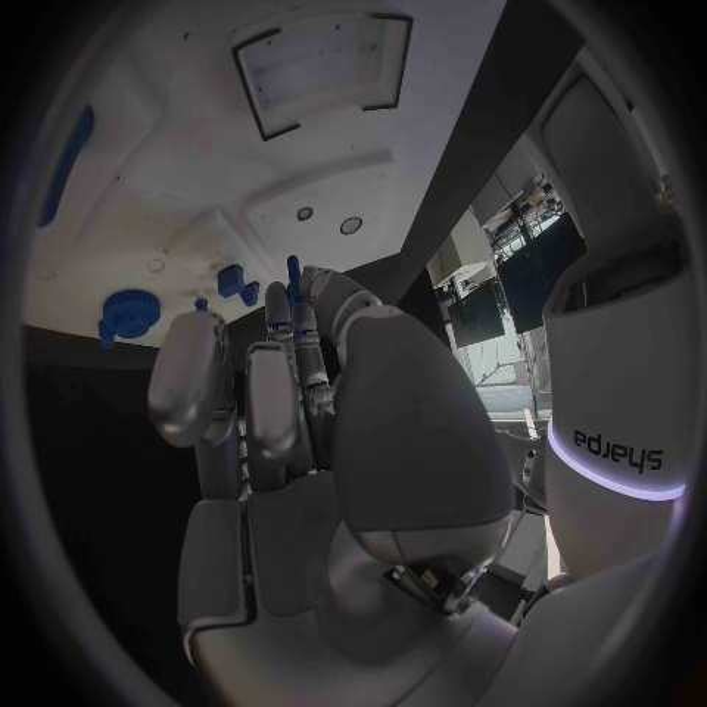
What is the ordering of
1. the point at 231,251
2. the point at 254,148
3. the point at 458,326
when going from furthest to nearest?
the point at 458,326, the point at 231,251, the point at 254,148

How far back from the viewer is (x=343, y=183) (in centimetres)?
12.2

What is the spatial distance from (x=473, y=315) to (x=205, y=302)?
1728 mm

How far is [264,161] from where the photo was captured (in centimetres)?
8.9

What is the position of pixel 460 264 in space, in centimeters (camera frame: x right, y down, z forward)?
(79.2, -50.3, 121.7)

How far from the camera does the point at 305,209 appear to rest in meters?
0.134

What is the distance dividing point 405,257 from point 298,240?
205 millimetres

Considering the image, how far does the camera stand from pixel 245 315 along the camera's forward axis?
27.5cm

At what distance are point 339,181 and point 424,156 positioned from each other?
0.242ft

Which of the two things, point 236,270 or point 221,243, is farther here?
point 236,270

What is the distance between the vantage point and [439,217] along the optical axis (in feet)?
0.718

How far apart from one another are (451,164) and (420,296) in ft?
4.273

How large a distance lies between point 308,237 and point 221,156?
100mm

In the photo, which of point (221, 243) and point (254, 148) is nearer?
point (254, 148)

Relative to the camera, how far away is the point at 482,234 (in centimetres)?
133.9

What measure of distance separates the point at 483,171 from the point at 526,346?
10.579ft

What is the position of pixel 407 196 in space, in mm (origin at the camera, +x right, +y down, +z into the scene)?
(57, -123, 166)

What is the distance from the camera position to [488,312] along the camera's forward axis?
130.2 centimetres

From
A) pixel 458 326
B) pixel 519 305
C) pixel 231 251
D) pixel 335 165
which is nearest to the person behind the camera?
pixel 335 165

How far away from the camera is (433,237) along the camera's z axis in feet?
0.890

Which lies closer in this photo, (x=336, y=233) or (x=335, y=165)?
(x=335, y=165)

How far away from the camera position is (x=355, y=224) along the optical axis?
0.574 feet

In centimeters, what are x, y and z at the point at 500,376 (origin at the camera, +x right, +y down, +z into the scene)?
(262.0, 32.5, 282.1)
